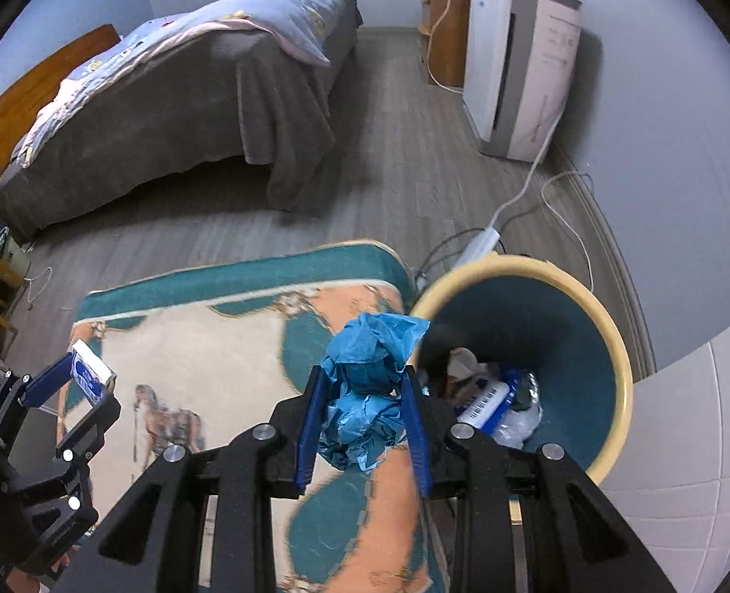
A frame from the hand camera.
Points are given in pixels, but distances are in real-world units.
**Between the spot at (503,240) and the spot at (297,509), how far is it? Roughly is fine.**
656 mm

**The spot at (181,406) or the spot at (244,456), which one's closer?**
The spot at (244,456)

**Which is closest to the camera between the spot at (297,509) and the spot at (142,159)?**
The spot at (297,509)

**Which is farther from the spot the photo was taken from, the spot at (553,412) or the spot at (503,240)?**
The spot at (503,240)

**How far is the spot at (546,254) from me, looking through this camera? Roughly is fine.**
615 mm

